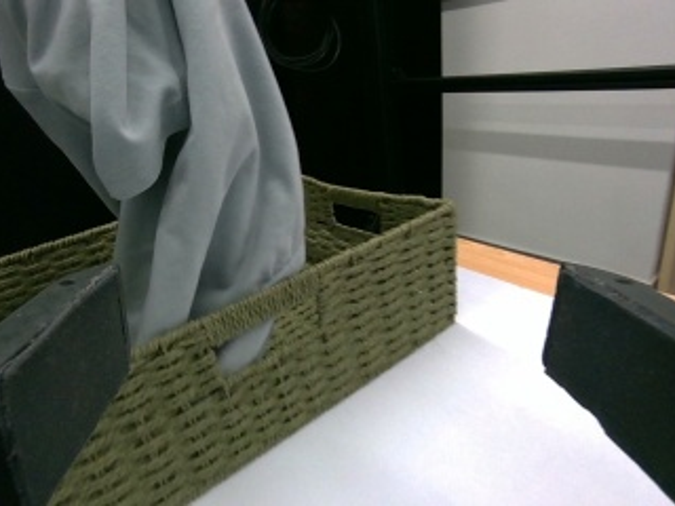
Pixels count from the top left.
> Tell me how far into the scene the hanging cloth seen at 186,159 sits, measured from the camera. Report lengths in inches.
9.4
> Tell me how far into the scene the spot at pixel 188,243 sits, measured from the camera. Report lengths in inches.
9.9
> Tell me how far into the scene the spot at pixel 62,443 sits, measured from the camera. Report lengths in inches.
2.6
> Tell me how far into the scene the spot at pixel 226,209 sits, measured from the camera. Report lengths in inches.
10.6
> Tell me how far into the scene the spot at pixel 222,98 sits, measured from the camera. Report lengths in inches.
9.3
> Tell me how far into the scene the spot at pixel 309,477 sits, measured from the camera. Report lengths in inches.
11.7
